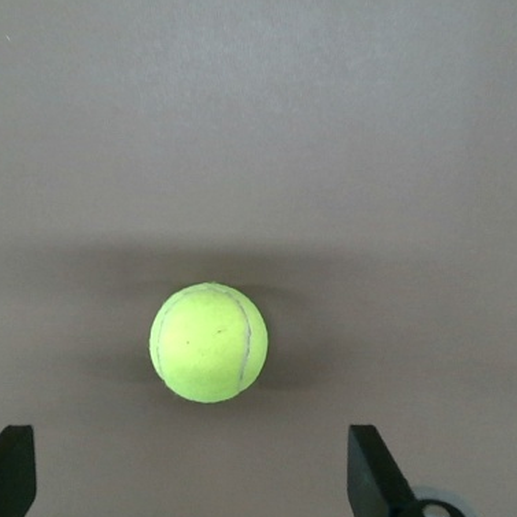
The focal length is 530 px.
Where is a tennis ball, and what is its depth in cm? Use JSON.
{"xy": [209, 342], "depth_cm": 27.5}
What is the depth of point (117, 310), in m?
0.334
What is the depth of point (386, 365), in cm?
33.6
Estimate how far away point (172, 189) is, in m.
0.323
